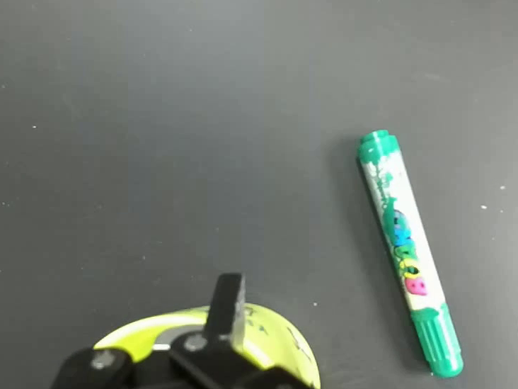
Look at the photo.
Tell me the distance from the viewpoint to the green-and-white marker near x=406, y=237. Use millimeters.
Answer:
244 millimeters
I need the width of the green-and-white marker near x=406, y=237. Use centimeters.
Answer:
1.9 centimeters
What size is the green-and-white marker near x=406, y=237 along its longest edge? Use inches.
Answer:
4.8 inches
